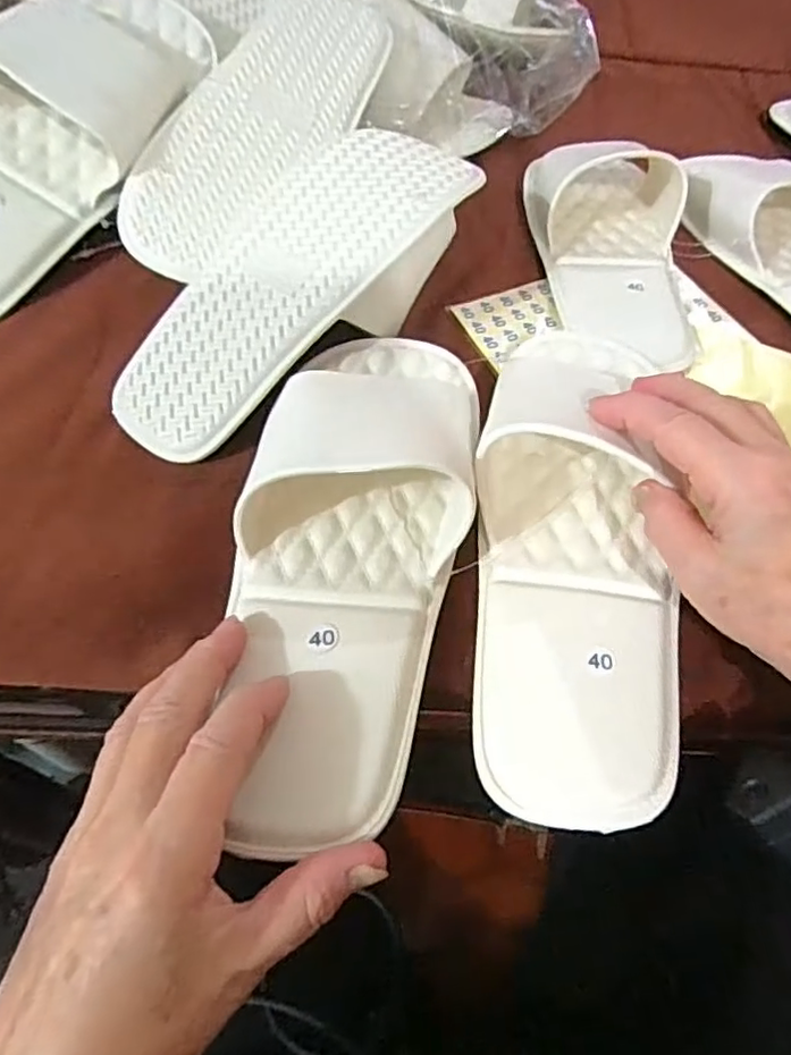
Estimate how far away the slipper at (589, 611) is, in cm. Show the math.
Opposite edges: (576, 335), (576, 832)
Actual size across the view ≈ 22.0 cm
Size in the image = 832 - 335 = 497 px
Focal length ≈ 680 px
Depth = focal length · actual size / size in the image = 680 · 22.0 / 497 = 30.1 cm
